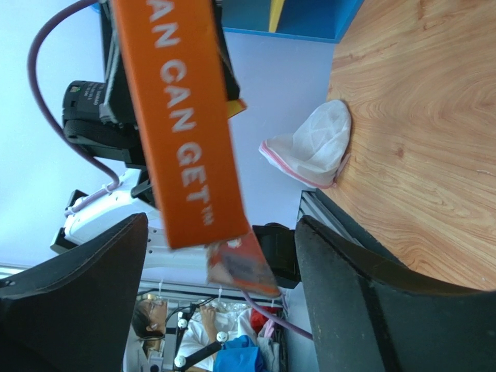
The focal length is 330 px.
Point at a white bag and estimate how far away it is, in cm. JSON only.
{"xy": [306, 153], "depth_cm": 60.7}
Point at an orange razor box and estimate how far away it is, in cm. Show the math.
Position in the image: (166, 29)
Endpoints: (138, 126), (226, 107)
Size in the image = sqrt((226 - 138)^2 + (126 - 107)^2) = 90 px
Actual size ≈ 2.4 cm
Depth = focal length * actual size / size in the image = 330 * 2.4 / 90 = 8.8 cm
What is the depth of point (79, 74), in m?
0.769
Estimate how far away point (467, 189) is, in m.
0.283
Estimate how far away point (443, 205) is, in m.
0.311
